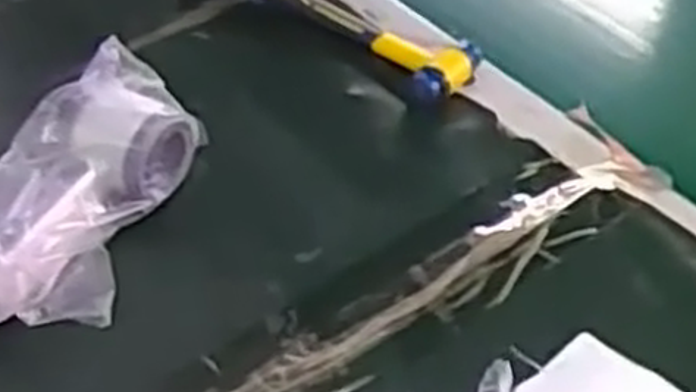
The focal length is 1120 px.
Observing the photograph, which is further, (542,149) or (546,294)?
(542,149)

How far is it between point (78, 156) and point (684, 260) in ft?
1.135

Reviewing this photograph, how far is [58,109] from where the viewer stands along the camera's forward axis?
2.084 ft

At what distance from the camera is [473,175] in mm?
704

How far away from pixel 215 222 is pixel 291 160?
0.226ft

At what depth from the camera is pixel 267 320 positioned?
618mm

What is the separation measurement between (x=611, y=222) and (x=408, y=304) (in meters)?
0.133

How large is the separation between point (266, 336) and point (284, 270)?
0.153 ft

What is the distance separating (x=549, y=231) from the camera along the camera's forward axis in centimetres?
65.4

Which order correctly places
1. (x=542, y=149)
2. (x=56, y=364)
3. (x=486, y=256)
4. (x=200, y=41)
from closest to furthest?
(x=56, y=364) < (x=486, y=256) < (x=542, y=149) < (x=200, y=41)

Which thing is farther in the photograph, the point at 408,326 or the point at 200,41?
the point at 200,41

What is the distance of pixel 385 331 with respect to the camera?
607 millimetres

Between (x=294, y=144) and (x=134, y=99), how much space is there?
0.112 m

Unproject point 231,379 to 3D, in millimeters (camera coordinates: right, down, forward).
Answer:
(-61, 96, 585)

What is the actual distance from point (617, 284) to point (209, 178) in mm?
252

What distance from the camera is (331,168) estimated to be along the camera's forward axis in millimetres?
705

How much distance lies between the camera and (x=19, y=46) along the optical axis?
0.787 metres

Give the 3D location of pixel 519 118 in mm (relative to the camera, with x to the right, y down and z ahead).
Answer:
(114, -52, 755)

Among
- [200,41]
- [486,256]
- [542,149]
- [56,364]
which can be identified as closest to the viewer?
[56,364]

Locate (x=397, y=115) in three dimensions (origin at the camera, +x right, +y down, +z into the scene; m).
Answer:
(0.033, -0.054, 0.751)

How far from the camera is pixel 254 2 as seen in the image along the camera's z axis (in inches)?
32.71

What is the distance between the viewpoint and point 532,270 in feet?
2.084

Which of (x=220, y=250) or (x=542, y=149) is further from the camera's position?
(x=542, y=149)
